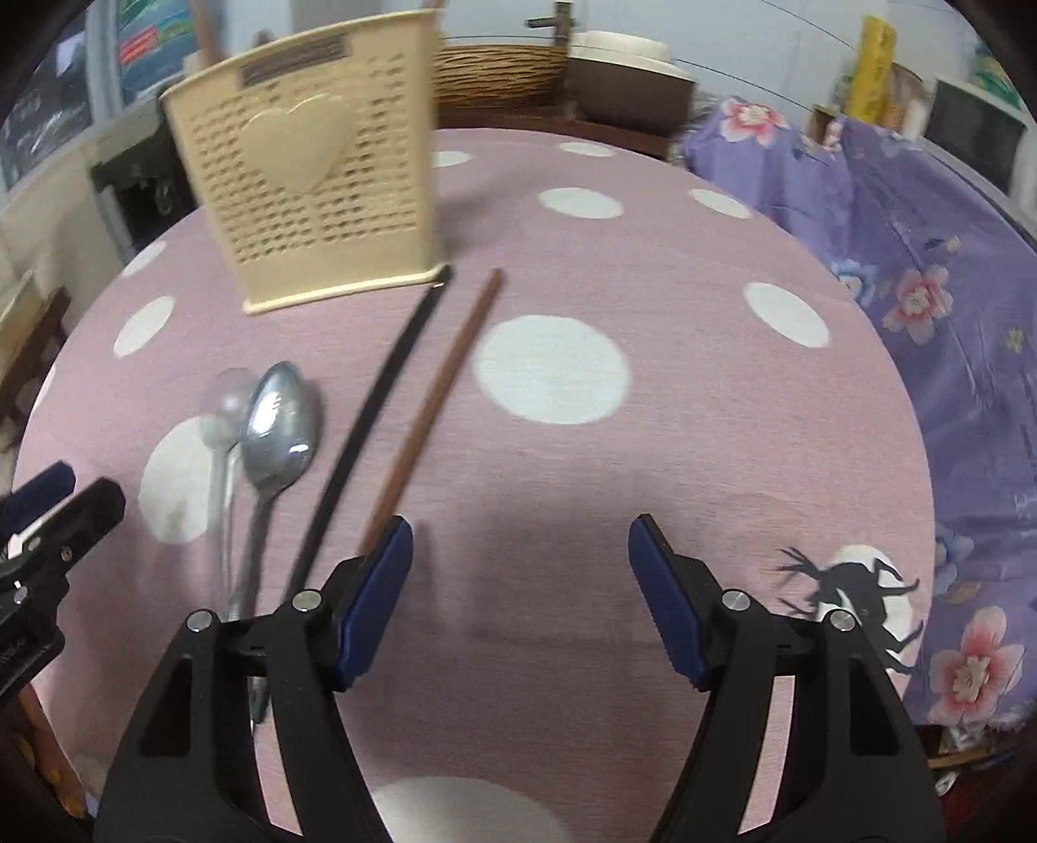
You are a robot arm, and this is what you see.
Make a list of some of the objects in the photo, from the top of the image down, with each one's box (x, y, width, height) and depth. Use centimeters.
dark brown container: [569, 57, 125, 80]; 48.2 cm
metal spoon: [228, 361, 92, 260]; 13.5 cm
metal spoon: [200, 368, 56, 251]; 14.8 cm

